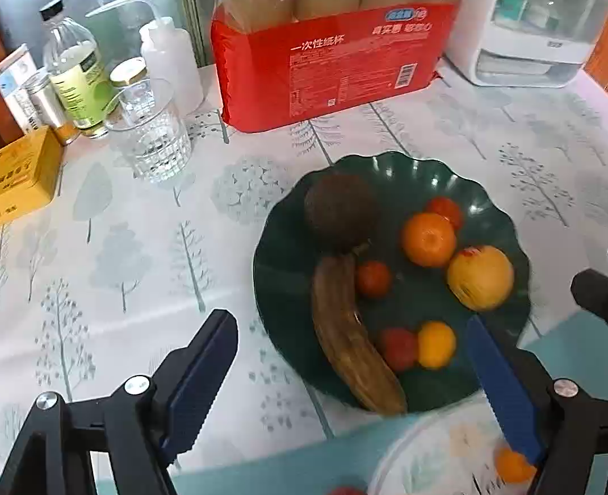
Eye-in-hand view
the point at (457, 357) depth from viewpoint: 257 mm
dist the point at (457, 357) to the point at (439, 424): 59 mm
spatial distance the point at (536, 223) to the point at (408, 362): 224 mm
